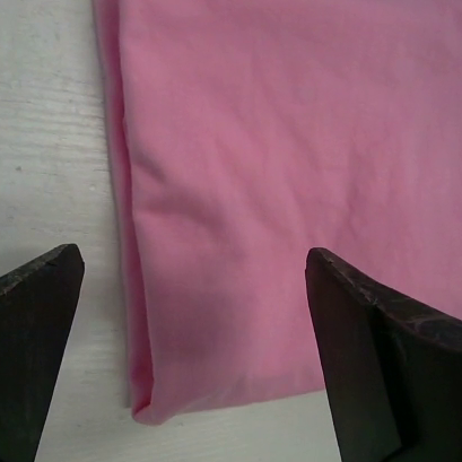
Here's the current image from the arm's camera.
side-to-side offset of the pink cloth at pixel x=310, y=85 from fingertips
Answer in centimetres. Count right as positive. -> 5.1
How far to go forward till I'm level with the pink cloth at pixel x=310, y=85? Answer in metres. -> 0.086
